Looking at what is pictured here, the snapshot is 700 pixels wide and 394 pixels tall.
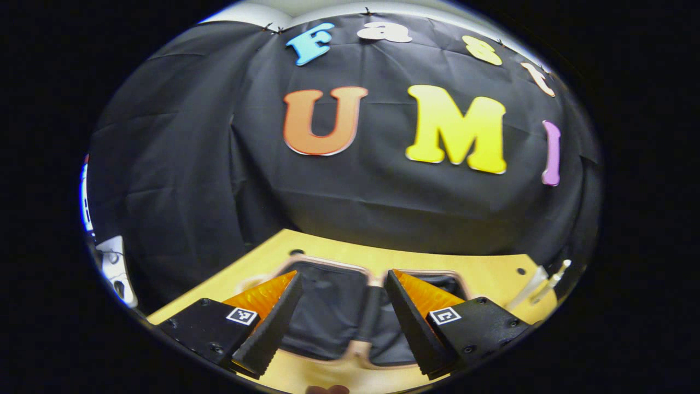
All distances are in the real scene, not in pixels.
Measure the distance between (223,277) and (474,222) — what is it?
73.9 centimetres

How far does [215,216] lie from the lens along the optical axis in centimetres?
48.9

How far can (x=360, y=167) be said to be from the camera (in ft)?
1.638

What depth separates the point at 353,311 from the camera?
240mm

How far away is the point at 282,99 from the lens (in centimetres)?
48.8

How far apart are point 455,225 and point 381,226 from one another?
24.6 cm

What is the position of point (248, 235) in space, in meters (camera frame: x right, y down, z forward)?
(-0.422, 0.172, 0.622)

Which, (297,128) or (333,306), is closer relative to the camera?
(333,306)

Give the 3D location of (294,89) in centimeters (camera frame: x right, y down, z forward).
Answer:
(-19.2, -43.3, 46.9)

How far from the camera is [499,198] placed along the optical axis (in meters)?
0.407

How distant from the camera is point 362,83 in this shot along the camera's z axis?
1.402ft

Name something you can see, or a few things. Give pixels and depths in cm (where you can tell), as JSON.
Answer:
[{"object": "tube", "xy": [528, 290]}, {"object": "yellow table", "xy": [480, 273], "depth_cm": 39.1}, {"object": "bottle", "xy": [552, 279]}, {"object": "suitcase", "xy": [334, 306], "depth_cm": 24.9}]

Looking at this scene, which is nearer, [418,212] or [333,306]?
[333,306]

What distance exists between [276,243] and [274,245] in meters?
0.018

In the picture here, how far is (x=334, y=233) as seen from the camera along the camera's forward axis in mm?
579

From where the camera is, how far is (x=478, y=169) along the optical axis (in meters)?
0.410

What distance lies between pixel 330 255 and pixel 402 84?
0.634 m

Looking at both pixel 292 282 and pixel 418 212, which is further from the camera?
pixel 418 212
